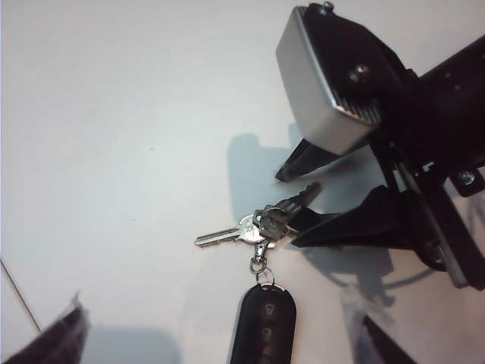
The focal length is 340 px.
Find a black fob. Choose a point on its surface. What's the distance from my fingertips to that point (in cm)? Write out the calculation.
Where the fingertips would meet: pixel (215, 320), depth ≈ 9.5 cm
Black fob: pixel (261, 330), depth ≈ 20.4 cm
Ahead = object depth − fingertip depth = 20.4 − 9.5 = 10.9 cm
Right of the fingertips ≈ 1.7 cm
Down from the fingertips ≈ 4.9 cm
Total distance = √(ahead² + right² + down²) = √(10.9² + 1.7² + 4.9²) = 12.1 cm
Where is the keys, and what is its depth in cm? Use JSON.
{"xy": [261, 223], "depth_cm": 24.3}
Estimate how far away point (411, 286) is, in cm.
24.4
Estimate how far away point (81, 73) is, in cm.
29.3
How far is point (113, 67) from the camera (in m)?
0.300
